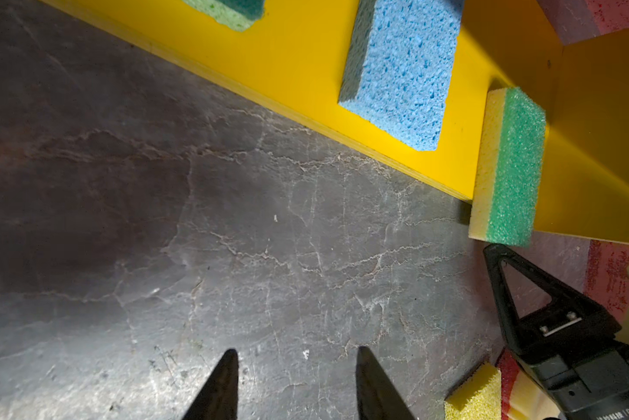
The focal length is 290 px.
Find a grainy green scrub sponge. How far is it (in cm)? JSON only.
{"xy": [509, 163], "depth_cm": 23.6}
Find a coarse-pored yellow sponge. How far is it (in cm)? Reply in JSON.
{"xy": [472, 404], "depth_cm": 26.4}
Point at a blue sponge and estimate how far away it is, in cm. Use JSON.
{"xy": [402, 45], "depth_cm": 16.3}
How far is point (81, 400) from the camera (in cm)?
11.4
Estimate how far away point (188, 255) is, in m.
0.133
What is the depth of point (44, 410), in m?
0.108
